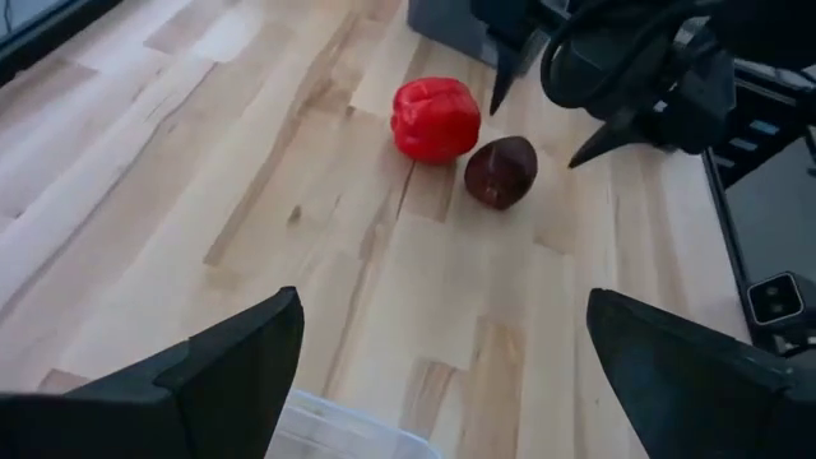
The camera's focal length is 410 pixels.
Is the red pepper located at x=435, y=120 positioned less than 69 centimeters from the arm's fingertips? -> yes
